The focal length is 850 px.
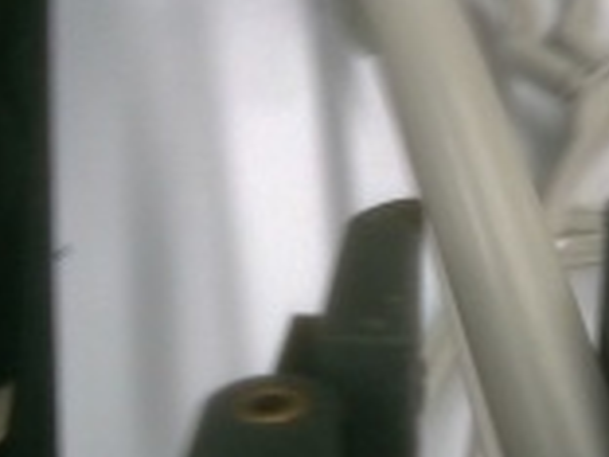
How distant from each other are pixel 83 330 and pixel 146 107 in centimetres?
7.3

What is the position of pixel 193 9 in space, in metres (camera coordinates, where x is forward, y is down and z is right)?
(0.289, -0.073, -0.036)

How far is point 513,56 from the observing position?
27.1 cm

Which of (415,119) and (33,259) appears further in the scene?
(33,259)

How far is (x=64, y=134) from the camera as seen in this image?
27.0cm

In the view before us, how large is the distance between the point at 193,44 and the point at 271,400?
8.80 inches

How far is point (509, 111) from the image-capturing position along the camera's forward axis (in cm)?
27.1

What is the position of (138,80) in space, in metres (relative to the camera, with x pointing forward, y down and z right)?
(0.278, -0.047, -0.051)

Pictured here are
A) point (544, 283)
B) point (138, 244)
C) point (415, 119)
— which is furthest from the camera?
point (138, 244)

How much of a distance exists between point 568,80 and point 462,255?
0.573 feet

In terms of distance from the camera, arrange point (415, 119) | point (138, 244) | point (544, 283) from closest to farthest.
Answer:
point (544, 283), point (415, 119), point (138, 244)

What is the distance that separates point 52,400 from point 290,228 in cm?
7.9

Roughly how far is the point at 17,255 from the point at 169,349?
0.279 feet

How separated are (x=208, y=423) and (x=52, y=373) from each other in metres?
0.181

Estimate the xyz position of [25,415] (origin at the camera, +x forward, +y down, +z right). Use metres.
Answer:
(0.253, 0.052, -0.076)

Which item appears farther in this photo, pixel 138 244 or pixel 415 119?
pixel 138 244

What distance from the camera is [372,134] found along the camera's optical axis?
269mm

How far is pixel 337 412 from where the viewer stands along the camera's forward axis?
75 mm

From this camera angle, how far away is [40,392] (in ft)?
0.818

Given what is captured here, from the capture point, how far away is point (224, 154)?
0.873ft

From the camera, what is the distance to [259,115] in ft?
0.894

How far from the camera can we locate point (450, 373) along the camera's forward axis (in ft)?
0.768

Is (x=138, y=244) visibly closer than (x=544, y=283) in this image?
No
